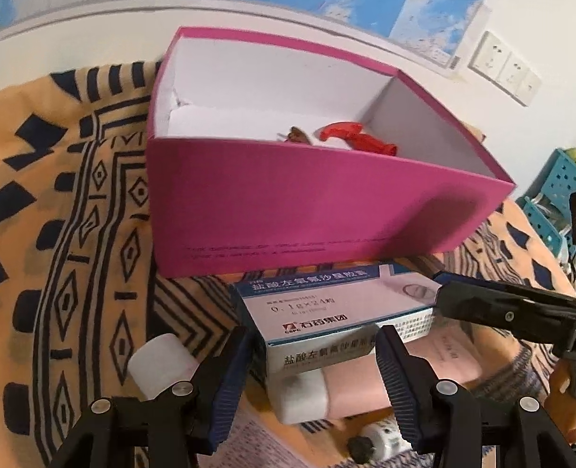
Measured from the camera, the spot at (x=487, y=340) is 21 cm away.
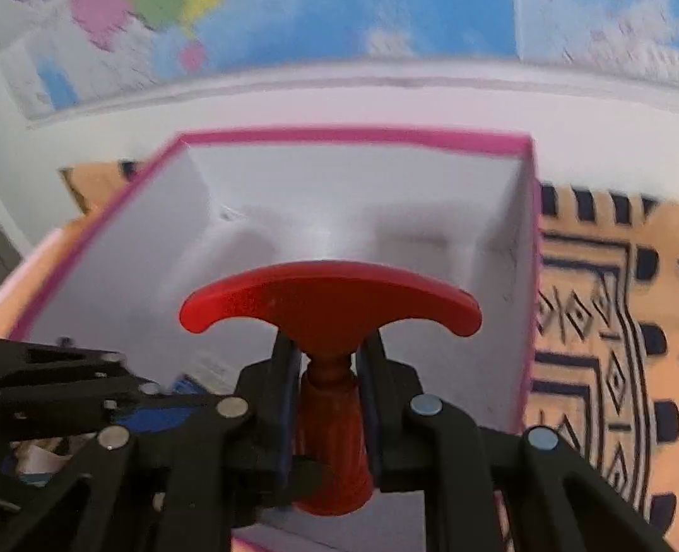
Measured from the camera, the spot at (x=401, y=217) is 29 cm away.
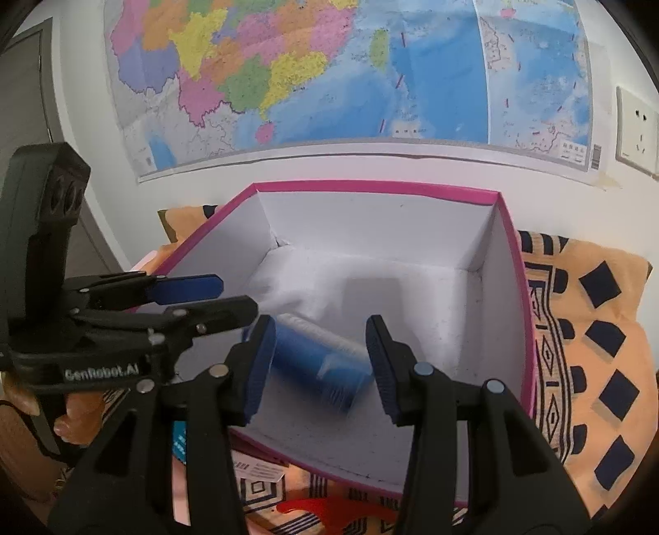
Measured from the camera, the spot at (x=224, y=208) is 28 cm away.
